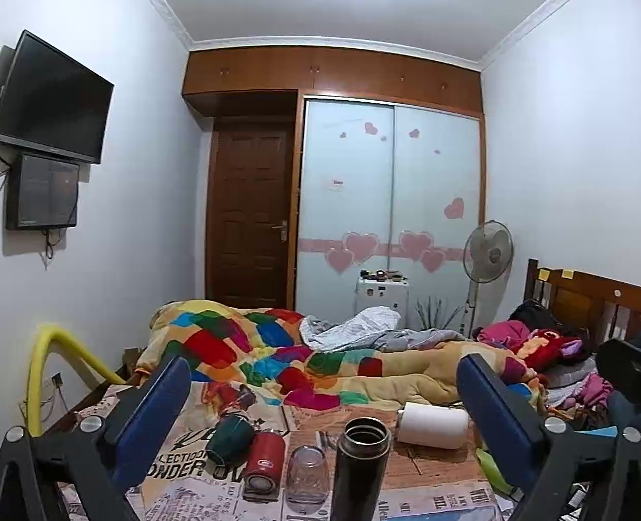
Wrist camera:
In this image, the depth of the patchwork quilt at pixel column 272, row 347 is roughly one hundred twenty centimetres.
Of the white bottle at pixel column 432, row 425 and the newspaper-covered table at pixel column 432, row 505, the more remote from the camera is the white bottle.
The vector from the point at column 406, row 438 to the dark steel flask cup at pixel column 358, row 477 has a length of twenty-six centimetres.
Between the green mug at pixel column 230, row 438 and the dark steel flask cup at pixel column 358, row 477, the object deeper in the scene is the green mug.
